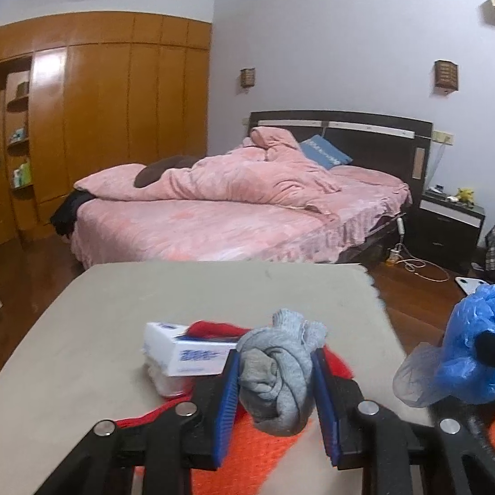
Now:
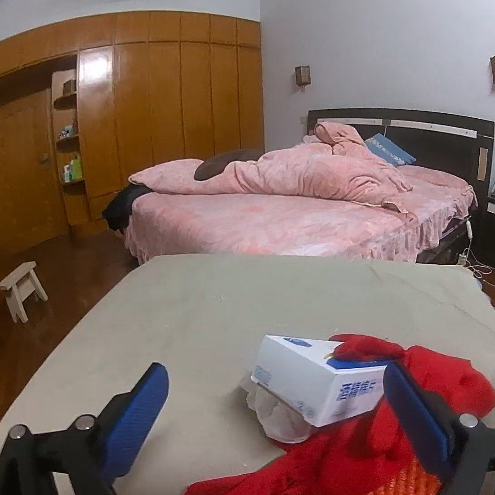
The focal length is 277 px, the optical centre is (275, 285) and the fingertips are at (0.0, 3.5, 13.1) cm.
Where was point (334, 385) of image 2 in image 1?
[175, 350]
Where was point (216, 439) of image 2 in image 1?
[129, 397]
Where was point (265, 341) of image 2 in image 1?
[146, 327]
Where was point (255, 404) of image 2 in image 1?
[153, 373]
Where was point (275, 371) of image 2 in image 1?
[150, 345]
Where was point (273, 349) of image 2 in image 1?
[149, 331]
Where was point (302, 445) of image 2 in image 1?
[177, 397]
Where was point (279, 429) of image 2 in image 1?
[163, 387]
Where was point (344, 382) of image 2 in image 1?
[183, 349]
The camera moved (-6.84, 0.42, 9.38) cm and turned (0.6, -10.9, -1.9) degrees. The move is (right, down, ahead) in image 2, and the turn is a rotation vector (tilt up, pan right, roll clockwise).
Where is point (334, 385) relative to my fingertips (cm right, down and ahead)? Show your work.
Same point in image 1: (175, 350)
Lens distortion: too large to triangulate
Estimated depth ≈ 12.5 cm
Right of the camera ≈ 2.8 cm
Down from the camera ≈ 4.8 cm
From the fingertips = (right, down, depth) - fingertips = (2.8, 4.8, 12.5) - (0.0, 3.5, 13.1) = (2.8, 1.3, -0.6) cm
Between the fingers? maybe
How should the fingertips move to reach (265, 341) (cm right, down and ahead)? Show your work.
Same point in image 1: (146, 327)
Lens distortion: too large to triangulate
Estimated depth ≈ 16.2 cm
Right of the camera = (x - centre x) · depth / focal length = (265 - 275) · 16.2 / 277 = -0.6 cm
Down from the camera = (y - centre y) · depth / focal length = (341 - 285) · 16.2 / 277 = 3.3 cm
From the fingertips = (right, down, depth) - fingertips = (-0.6, 3.3, 16.2) - (0.0, 3.5, 13.1) = (-0.6, -0.2, 3.1) cm
Between the fingers? no
